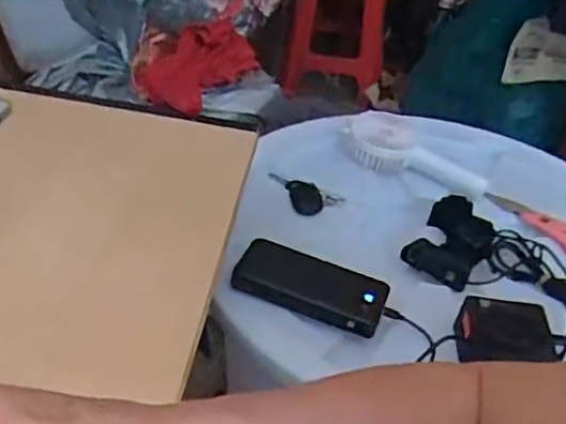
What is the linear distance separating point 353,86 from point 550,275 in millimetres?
1683

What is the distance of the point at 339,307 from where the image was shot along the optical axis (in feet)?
2.141

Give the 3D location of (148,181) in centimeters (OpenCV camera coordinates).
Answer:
(-17.3, -3.9, 81.6)

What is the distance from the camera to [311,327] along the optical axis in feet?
2.094

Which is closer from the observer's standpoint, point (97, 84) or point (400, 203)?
point (400, 203)

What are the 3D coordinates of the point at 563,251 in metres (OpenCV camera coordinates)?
(0.338, 0.048, 0.796)

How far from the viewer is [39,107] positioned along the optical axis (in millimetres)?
725

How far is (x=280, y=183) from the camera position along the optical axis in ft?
2.866

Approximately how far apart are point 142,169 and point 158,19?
0.497 metres

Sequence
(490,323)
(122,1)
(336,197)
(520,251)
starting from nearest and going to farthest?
(490,323) → (520,251) → (336,197) → (122,1)

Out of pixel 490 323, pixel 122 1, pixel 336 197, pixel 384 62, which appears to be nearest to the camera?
pixel 490 323

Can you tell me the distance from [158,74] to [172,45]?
0.065m

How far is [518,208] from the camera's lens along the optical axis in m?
0.856

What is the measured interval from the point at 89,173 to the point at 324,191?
1.003 feet

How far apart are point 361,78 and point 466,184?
149.5 cm

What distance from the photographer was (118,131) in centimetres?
75.9

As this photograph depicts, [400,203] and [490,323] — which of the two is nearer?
[490,323]

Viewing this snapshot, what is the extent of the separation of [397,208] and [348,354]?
30.2cm

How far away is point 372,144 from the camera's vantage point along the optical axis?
0.902 meters

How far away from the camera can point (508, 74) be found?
2.074 metres

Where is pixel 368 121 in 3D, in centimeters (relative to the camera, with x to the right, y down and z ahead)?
(11.9, -12.7, 92.0)

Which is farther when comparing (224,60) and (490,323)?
(224,60)

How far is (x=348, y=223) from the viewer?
801 millimetres
